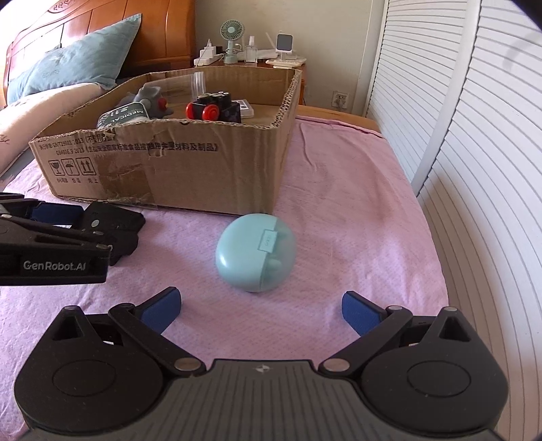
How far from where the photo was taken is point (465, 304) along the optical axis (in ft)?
1.006

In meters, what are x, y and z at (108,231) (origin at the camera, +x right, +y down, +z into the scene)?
(-0.122, -0.002, 0.170)

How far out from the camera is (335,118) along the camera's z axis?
1.171ft

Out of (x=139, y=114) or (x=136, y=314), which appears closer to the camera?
(x=136, y=314)

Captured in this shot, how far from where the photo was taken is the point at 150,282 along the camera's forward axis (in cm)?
15.7

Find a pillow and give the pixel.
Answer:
(74, 70)

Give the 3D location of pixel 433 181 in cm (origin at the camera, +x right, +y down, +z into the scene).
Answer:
(36.9, -11.2, 45.3)

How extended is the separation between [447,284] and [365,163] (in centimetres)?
30.3

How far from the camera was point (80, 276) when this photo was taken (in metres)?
0.096

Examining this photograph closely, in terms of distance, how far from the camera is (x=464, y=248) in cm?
33.4

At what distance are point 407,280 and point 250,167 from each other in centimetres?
13.5

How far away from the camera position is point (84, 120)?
0.229 m

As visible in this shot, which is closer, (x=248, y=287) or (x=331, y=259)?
(x=248, y=287)

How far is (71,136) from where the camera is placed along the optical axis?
150mm

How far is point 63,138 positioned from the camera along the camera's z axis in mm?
151

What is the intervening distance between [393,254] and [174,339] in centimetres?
16.4

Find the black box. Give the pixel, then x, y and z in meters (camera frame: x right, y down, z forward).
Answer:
(115, 224), at (-0.119, -0.007, 0.178)

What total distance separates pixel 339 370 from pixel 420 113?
0.753 m

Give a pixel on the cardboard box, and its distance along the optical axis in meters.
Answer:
[216, 159], 0.156 meters

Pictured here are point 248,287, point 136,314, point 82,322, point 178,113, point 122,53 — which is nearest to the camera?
point 82,322

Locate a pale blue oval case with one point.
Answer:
(255, 251)
